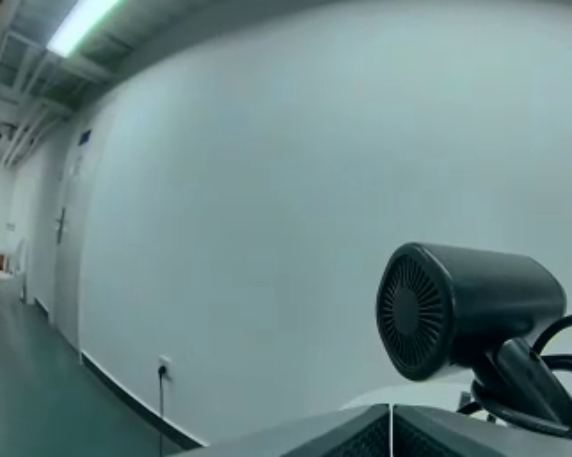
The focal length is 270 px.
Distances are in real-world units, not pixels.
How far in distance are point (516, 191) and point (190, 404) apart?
1.60m

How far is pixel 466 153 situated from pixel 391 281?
0.81 m

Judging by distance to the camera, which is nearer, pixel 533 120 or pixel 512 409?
pixel 512 409

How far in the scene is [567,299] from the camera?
1.474 feet

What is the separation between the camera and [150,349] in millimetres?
1413

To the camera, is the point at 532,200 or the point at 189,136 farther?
the point at 189,136

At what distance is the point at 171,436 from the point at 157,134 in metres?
1.69

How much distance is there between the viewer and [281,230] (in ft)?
3.37

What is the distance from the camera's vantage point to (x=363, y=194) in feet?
2.87

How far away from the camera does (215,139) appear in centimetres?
136.9

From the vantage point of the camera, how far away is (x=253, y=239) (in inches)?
43.16

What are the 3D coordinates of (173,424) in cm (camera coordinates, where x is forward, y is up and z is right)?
(125.5, -96.3, -67.0)

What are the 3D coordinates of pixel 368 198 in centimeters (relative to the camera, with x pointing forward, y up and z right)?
(86.0, 10.4, 26.2)

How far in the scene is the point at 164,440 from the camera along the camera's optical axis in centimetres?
123.5

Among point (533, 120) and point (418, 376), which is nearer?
point (418, 376)

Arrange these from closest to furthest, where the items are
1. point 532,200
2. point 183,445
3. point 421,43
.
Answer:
point 532,200, point 421,43, point 183,445

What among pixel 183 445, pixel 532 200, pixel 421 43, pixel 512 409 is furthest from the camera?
pixel 183 445

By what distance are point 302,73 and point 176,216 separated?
877 mm

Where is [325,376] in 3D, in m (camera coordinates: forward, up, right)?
(0.817, -0.488, 0.106)

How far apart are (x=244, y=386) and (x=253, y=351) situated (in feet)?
0.53

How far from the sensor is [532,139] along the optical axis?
598mm

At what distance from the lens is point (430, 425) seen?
2.57 inches

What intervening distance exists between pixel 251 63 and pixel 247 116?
354 mm
